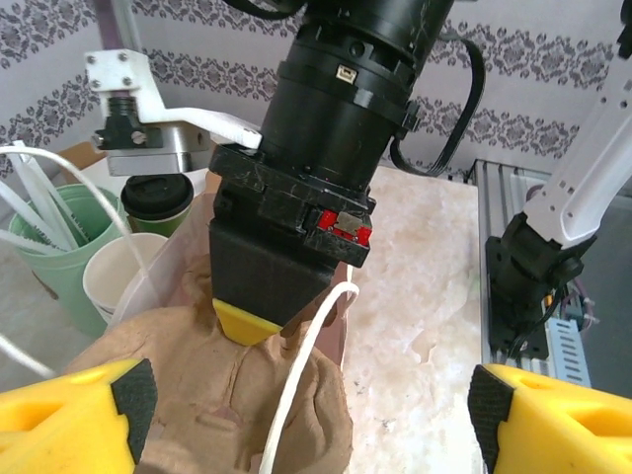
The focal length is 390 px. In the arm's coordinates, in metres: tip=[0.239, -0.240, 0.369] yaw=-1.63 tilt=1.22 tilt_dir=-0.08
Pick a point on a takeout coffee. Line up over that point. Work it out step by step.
Takeout coffee: at (156, 200)
Spot straight below the gripper: (302, 463)
Gap right in the picture: about -0.177 m
Gap up in the picture: about 0.316 m
Picture right, in the arm's axes = (cos(yaw), sin(yaw)) = (cos(-1.63), sin(-1.63)) = (-0.059, -0.998)
Picture up, in the arm's axes = (-sin(yaw), cos(yaw)) = (0.998, -0.059)
Move = gap right * picture right + gap up * picture up = -0.177 * (-0.059, -0.998) + 0.316 * (0.998, -0.059) = (0.326, 0.158) m
New position = tip + move = (0.239, -0.240) + (0.326, 0.158) = (0.565, -0.082) m
Length of the move = sqrt(0.326^2 + 0.158^2) = 0.362 m
Lined up to begin with (within 0.02 m)? 0.362 >= 0.02, so no
